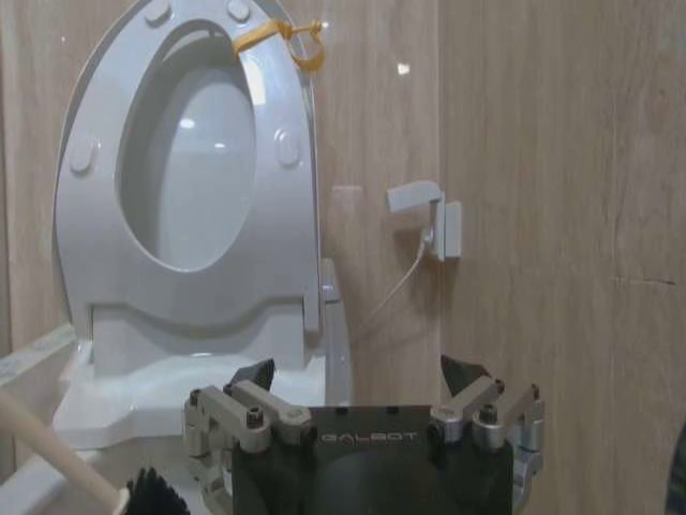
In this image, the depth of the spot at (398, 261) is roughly 84.0 centimeters.
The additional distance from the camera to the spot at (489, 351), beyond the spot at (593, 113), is 23.4 centimeters.
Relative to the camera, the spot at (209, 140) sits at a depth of 56.9 centimeters.
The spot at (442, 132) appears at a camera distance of 82.2 centimeters.
